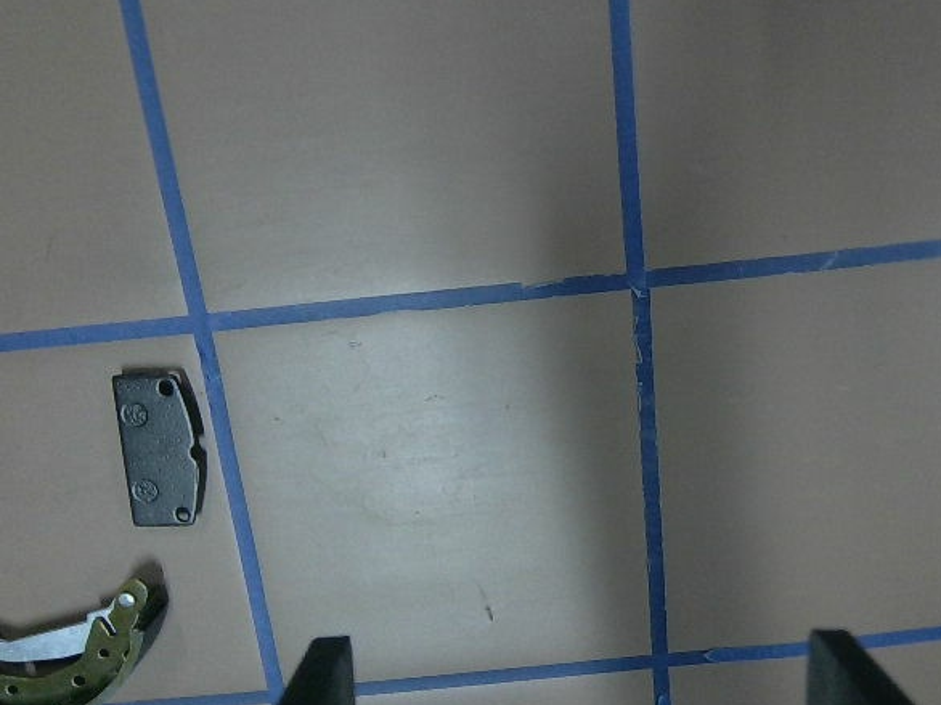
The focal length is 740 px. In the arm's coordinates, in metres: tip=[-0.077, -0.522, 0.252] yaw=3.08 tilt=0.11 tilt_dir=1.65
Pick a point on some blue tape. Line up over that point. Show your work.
Blue tape: pixel (254, 567)
Going straight down, the gripper lands at: (535, 381)
Gap right in the picture ≈ -0.170 m
Gap up in the picture ≈ -0.111 m
Picture right, in the arm's axes = (cos(yaw), sin(yaw)) = (cos(3.08), sin(3.08)) = (-0.998, 0.062)
Picture up, in the arm's axes = (-sin(yaw), cos(yaw)) = (-0.062, -0.998)
Move = gap right × picture right + gap up × picture up = -0.170 × (-0.998, 0.062) + (-0.111) × (-0.062, -0.998) = (0.177, 0.100) m
Goal = tip + move = (-0.077, -0.522) + (0.177, 0.100) = (0.100, -0.422) m
Length of the move = √(0.177² + 0.100²) = 0.203 m
Already lined up (within 0.02 m)? 0.203 ≥ 0.02, so no
